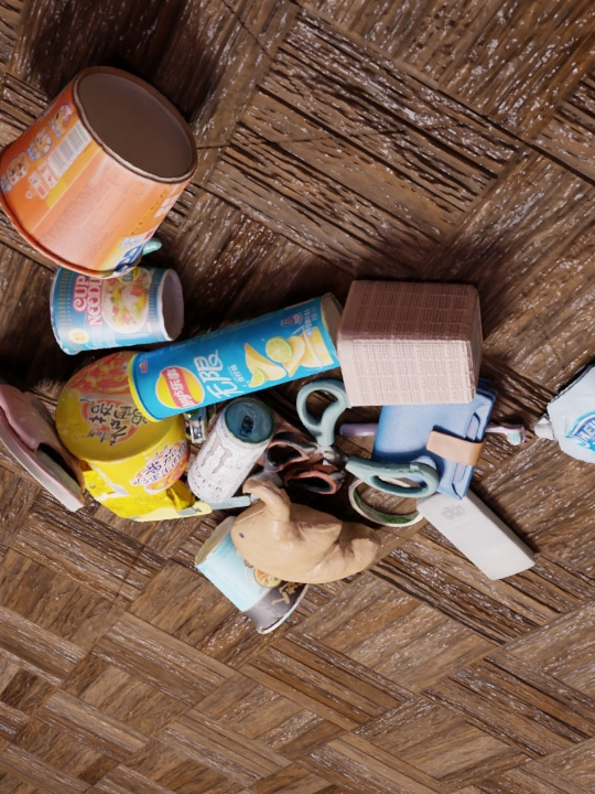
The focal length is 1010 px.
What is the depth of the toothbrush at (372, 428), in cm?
101.9
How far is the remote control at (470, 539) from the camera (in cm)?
109.6
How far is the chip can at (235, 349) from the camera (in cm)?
97.0
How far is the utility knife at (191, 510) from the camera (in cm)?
127.0
